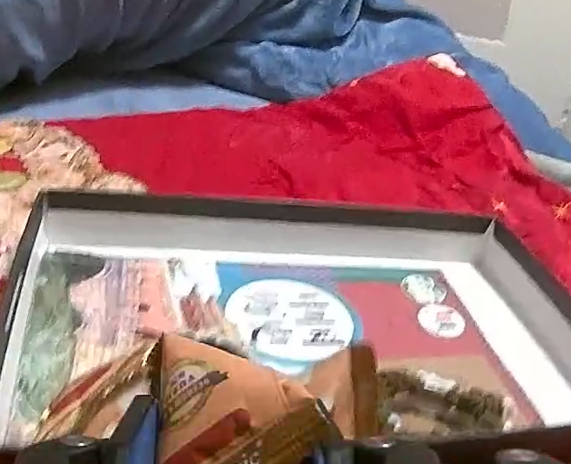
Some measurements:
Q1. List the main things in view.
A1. An open box with a dark rim, an orange-tan packet, a dark brown textured item, a red cloth, blue fabric and part of a gripper are in view.

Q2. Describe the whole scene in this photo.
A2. A shallow open box with a dark rim and pale inner walls sits in front of a red cloth, with rumpled blue fabric behind it. An orange-tan packet is near the front, close to the gripper at the bottom edge, and the bottom of the box shows a colourful printed design.

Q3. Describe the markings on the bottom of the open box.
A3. It has a colourful print with a large white oval edged in light blue containing dark marks, and smaller pale circles on a red area.

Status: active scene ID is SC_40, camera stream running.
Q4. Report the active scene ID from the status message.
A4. SC_40

Q5. Estimate depth: the orange snack pouch at <226, 391>.
A5. 0.142 meters

Q6. Which has the larger distance to the camera, point <409, 271> or point <380, 127>?
A6. Point <380, 127>

Q7. How far back from the lens is point <303, 350>?
A7. 0.342 meters

